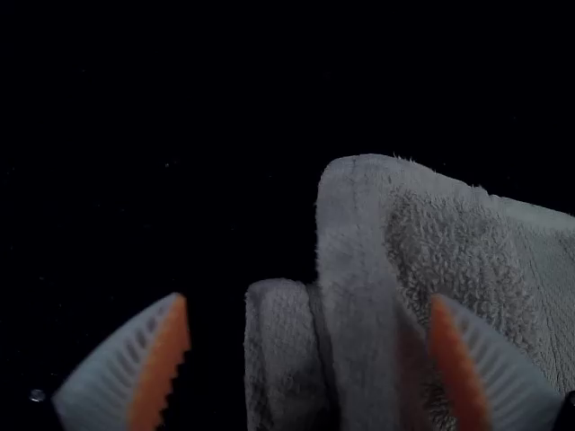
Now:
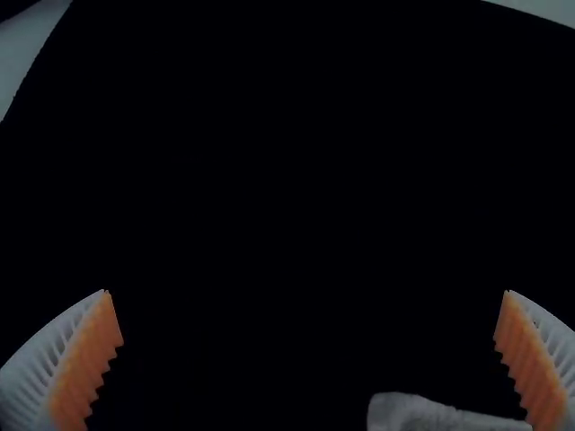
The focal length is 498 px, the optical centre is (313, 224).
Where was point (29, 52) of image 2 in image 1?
out of view
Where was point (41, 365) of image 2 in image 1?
on the gripper
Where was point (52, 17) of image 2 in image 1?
out of view
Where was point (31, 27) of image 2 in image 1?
out of view
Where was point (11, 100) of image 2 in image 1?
out of view
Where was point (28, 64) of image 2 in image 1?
out of view
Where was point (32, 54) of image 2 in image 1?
out of view
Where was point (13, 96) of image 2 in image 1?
out of view
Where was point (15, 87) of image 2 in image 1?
out of view
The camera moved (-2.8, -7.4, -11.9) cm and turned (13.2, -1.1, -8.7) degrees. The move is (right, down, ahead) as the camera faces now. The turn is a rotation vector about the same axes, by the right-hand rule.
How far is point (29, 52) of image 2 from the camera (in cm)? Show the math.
Match in image 1: out of view, so can't triangulate
Depth by eye ≈ 42.3 cm
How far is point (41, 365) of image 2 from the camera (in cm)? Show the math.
Match in image 1: it moves with the camera, so can't triangulate
Depth by eye ≈ 8.9 cm
